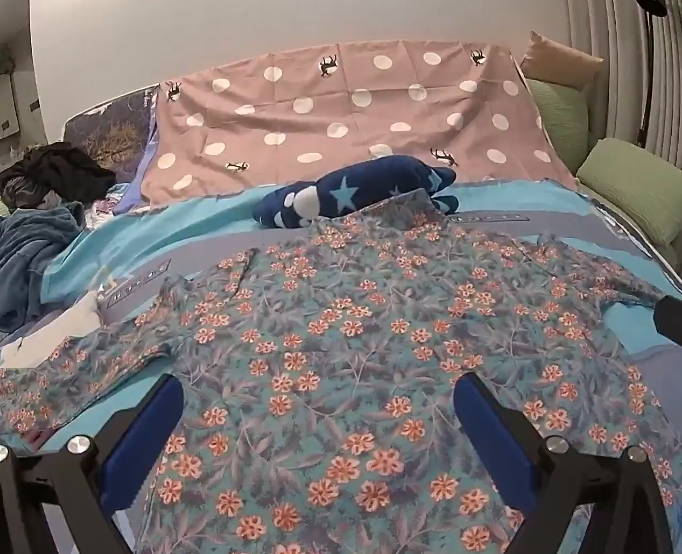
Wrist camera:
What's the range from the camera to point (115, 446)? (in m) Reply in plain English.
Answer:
It's roughly 0.060 metres from the lens.
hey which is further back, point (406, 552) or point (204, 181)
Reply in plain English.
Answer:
Point (204, 181), by depth.
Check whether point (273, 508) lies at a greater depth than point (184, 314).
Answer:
No.
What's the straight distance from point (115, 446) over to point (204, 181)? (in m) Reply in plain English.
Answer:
It's about 0.909 metres.
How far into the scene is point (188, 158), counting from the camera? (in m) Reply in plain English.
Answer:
The camera is 0.952 metres from point (188, 158).
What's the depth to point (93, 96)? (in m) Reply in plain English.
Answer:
Roughly 1.028 metres from the viewpoint.
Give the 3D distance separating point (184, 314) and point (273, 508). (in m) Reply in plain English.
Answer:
Roughly 0.231 metres in a straight line.
